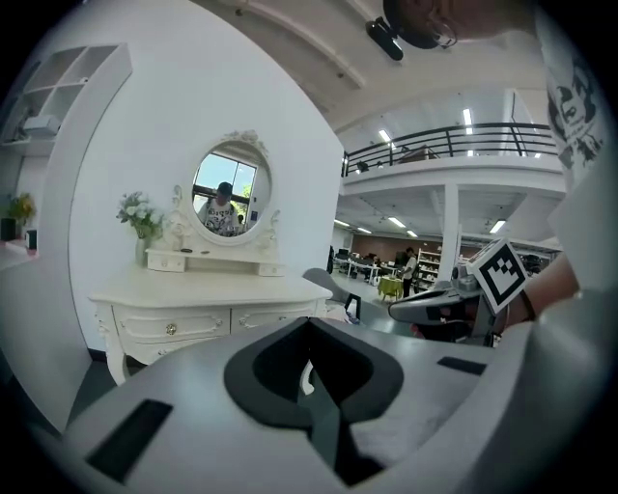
Input: What distance is the spot at pixel (202, 316) from the camera at?
Output: 38.9 centimetres
Input: What depth would a depth sensor at the camera report for the spot at pixel (283, 213)?
Output: 96.4 centimetres
Input: Find the depth of the spot at pixel (280, 197).
Output: 93.0 centimetres
Input: Guess how far the spot at pixel (190, 146) is from the lens.
Output: 54.0 centimetres
Input: depth of the spot at pixel (379, 299)
Output: 343.1 centimetres
